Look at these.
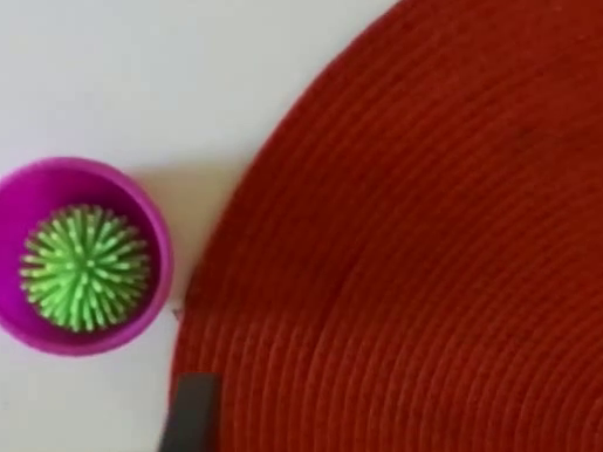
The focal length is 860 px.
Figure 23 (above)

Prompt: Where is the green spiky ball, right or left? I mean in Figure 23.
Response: left

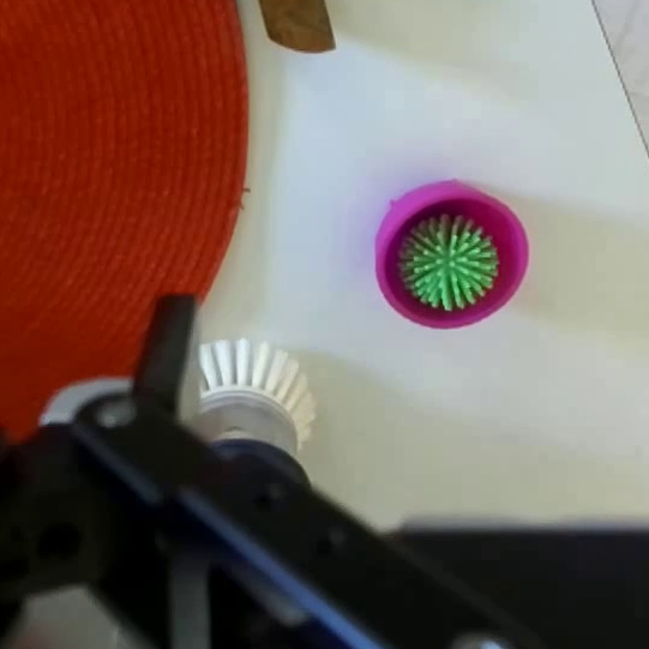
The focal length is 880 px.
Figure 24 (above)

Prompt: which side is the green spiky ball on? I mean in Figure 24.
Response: right

